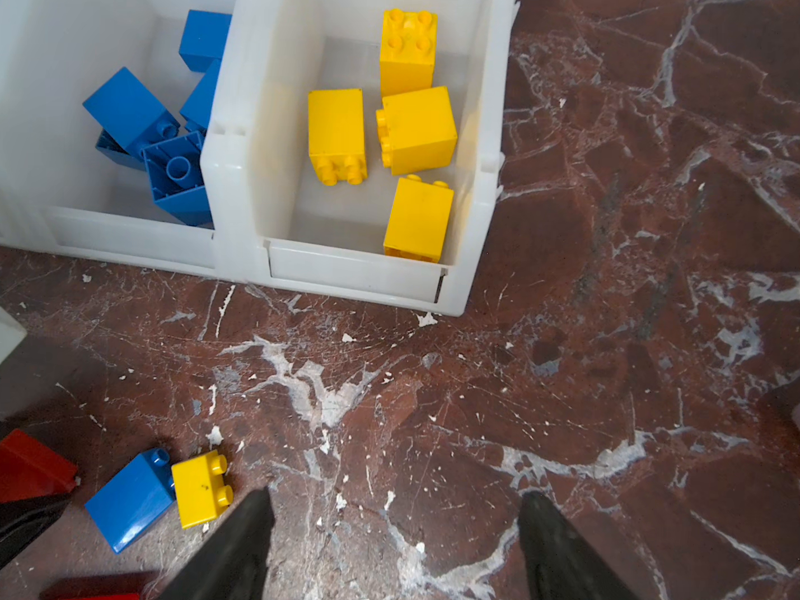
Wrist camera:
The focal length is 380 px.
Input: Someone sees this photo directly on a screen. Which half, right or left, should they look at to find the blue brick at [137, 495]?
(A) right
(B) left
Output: (B) left
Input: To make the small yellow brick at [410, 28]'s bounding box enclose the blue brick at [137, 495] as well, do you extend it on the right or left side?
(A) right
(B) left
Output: (B) left
